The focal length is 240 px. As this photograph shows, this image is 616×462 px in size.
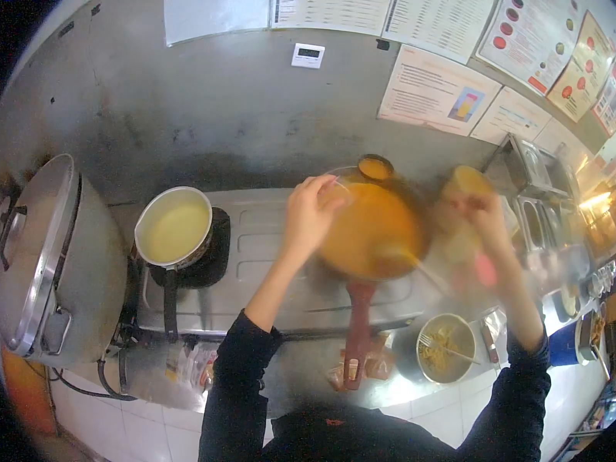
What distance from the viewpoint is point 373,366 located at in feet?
1.668

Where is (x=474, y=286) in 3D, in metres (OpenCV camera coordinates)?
(0.526, 0.178, 0.604)

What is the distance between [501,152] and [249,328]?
2.913 feet

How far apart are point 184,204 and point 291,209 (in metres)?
0.373

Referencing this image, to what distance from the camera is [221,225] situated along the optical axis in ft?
1.839

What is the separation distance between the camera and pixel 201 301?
0.479 m

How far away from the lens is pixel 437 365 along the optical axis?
0.495 meters

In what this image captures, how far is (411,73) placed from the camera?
0.407 metres

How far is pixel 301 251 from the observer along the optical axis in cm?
30.5

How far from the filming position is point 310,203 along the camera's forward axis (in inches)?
12.13

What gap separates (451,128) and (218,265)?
701 millimetres

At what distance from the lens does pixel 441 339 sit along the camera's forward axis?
53.1 centimetres

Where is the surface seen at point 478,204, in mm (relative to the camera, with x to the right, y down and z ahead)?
(250, -42, 284)

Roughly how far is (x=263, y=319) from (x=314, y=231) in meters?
0.138

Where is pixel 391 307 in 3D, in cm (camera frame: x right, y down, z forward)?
(19.4, 18.1, 51.3)

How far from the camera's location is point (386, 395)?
490mm
